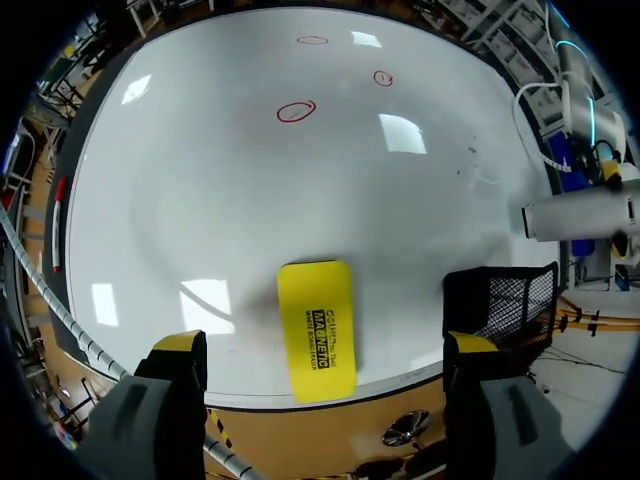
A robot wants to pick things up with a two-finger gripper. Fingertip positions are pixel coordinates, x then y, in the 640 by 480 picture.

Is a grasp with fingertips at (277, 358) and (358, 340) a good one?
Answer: Yes

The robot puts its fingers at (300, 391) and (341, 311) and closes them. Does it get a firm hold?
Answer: No

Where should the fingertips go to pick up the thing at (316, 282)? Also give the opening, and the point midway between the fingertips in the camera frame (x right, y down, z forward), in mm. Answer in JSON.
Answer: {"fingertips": [[271, 335], [360, 326]], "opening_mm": 71, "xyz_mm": [-6, 68, 154]}

